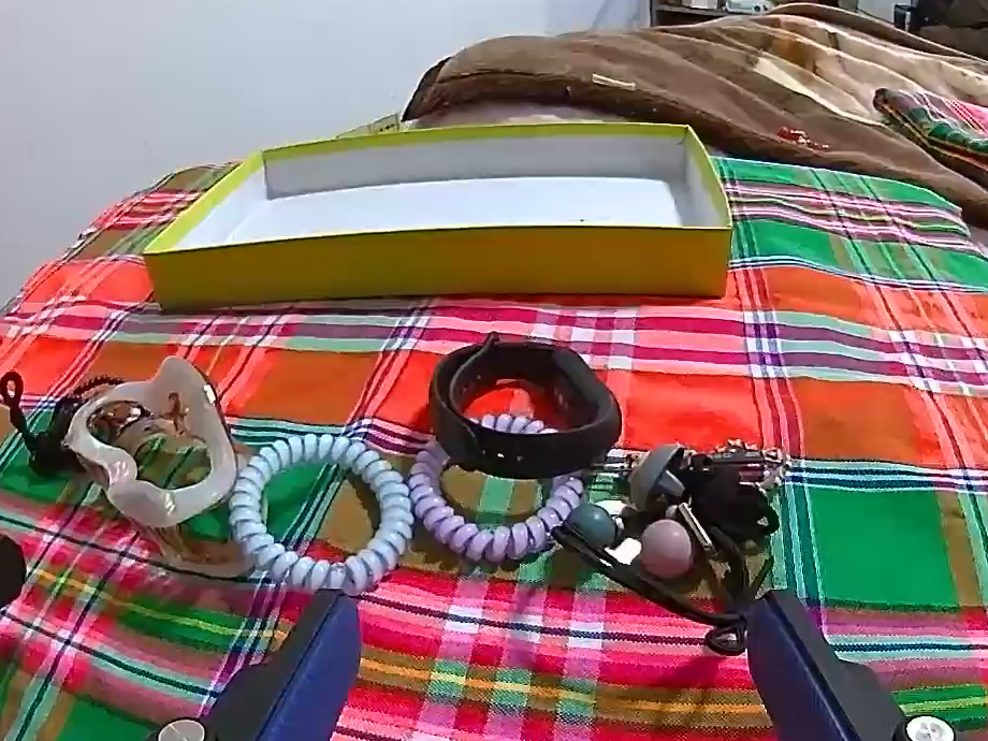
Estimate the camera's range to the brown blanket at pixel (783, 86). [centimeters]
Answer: 62.9 cm.
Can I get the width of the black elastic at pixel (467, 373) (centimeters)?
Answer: 5.7 cm.
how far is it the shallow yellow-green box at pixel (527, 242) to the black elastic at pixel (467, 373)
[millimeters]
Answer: 77 mm.
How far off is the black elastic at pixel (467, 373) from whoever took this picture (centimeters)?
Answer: 21.3 cm.
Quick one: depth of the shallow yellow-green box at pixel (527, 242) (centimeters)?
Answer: 26.1 cm.
